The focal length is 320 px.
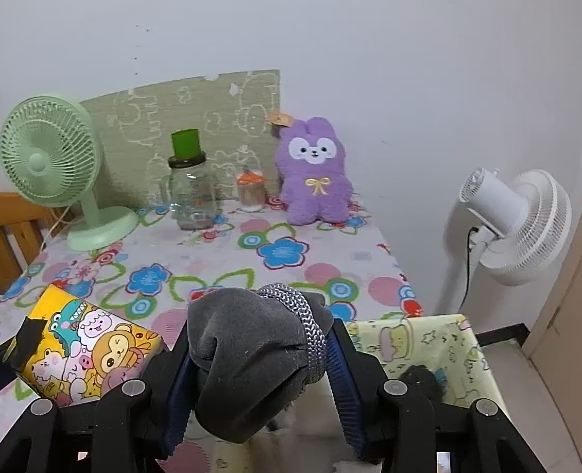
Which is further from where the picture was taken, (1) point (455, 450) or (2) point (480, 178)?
(2) point (480, 178)

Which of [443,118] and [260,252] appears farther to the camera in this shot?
[443,118]

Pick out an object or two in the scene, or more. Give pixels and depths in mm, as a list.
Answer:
- fabric bin (446, 348): 251 mm
- green fan (53, 156): 406 mm

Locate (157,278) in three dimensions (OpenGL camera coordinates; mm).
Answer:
(-209, -65, -464)

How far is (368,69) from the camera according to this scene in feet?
1.974

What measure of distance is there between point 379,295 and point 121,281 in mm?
396

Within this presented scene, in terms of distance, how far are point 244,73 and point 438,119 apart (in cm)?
45.4

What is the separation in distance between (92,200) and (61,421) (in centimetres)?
63.5

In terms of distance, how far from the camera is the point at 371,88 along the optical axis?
62.3cm

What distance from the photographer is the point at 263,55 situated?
1.884 ft

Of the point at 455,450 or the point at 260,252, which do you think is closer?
the point at 455,450

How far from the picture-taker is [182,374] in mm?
82

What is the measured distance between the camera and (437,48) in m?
0.577

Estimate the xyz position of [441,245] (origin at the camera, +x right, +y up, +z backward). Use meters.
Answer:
(0.430, -0.021, -0.837)

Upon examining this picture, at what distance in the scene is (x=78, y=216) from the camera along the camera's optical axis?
2.283ft

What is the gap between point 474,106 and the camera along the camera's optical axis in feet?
2.121

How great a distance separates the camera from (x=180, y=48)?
0.546 meters

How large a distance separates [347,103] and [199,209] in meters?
0.383
